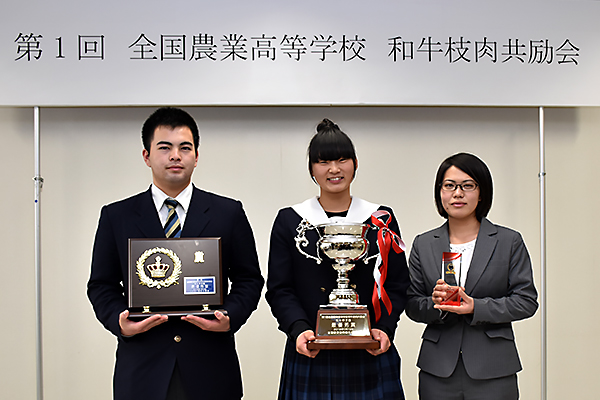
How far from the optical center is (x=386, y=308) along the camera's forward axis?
6.57 feet

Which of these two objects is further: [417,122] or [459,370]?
[417,122]

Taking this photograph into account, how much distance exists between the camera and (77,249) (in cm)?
338

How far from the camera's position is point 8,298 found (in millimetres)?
3346

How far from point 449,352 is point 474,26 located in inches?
80.5

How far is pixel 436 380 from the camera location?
6.67 feet

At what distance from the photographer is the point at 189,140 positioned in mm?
2039

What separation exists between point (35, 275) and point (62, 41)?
1381mm

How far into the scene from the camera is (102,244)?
6.42 ft

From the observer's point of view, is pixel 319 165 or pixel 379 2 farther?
pixel 379 2

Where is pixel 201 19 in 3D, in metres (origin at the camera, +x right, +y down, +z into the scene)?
(-0.57, -1.05, 3.13)

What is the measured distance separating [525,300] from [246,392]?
2033 millimetres

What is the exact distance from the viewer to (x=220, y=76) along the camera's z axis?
3.12 metres

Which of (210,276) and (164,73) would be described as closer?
(210,276)

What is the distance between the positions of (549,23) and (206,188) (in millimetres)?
2312

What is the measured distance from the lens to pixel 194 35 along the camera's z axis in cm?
312

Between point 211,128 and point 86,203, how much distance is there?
0.92m

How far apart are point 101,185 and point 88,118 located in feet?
1.38

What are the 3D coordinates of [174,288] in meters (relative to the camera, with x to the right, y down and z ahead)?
(-0.43, 0.30, 1.86)

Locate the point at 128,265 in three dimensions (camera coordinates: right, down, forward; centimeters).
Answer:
(-58, 22, 183)

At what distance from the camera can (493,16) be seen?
127 inches
